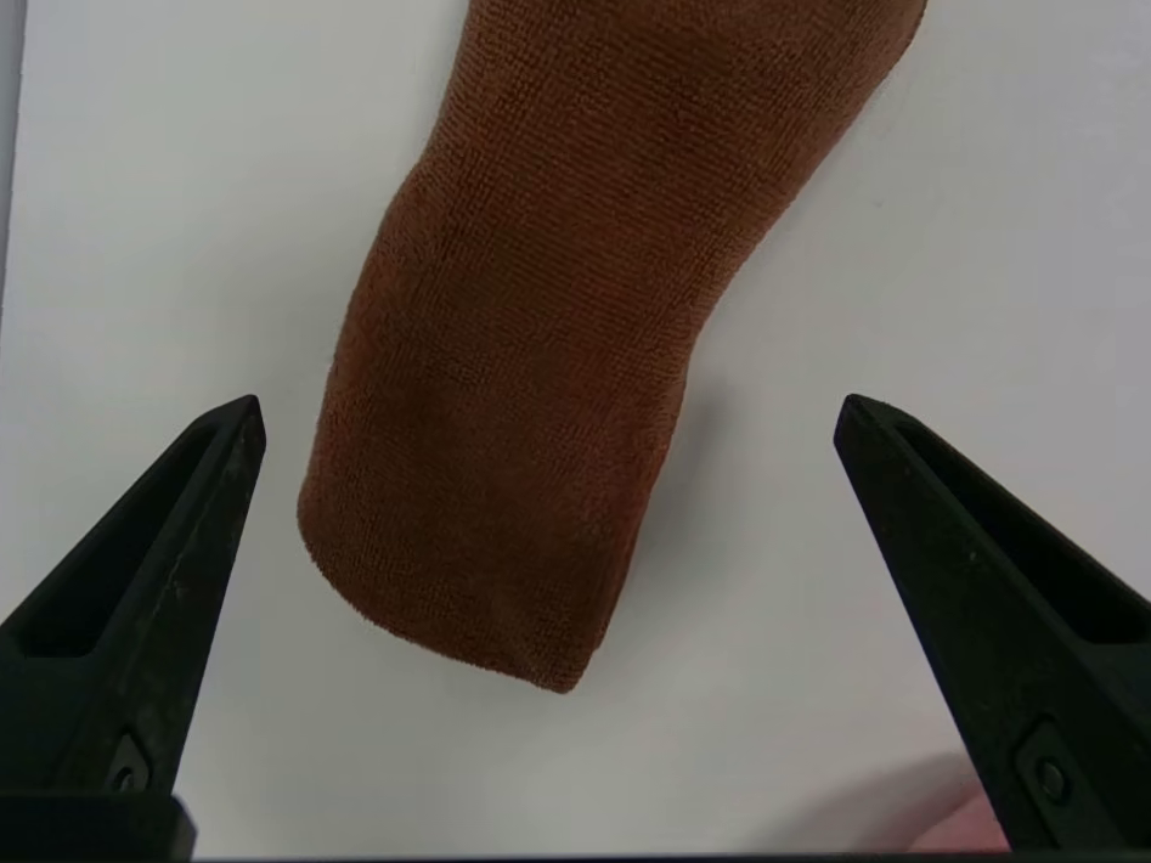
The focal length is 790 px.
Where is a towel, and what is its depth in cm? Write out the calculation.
Location: (541, 360)
Edges: (403, 183), (698, 335)
Apparent size = √((698 − 403)² + (335 − 183)²) = 332 px
Real size ≈ 6.0 cm
Depth = focal length × real size / apparent size = 790 × 6.0 / 332 = 14.3 cm
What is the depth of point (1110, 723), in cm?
7.0
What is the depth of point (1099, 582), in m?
0.083
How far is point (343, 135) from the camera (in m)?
0.197
